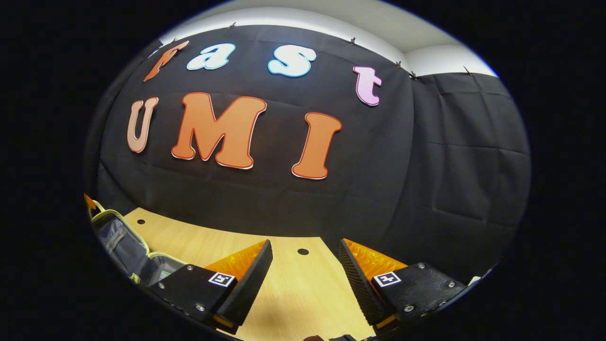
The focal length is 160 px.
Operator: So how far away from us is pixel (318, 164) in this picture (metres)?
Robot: 0.613 metres
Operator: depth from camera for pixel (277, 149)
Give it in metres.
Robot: 0.551 metres
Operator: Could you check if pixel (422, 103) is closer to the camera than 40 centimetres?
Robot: no
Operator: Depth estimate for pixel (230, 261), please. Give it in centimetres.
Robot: 9.2 centimetres
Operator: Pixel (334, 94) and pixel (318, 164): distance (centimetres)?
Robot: 35.7 centimetres
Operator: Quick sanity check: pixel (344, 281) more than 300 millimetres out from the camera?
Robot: yes
